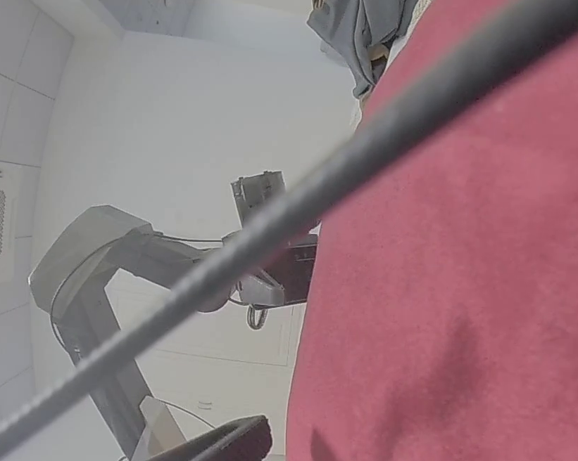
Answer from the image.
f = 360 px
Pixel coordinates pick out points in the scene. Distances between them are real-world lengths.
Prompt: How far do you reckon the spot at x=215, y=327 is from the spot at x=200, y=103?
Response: Just about 1.76 m.

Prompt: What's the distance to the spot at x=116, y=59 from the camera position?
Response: Somewhere near 3.15 m.

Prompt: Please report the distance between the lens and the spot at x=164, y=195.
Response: Estimated at 3.03 m.

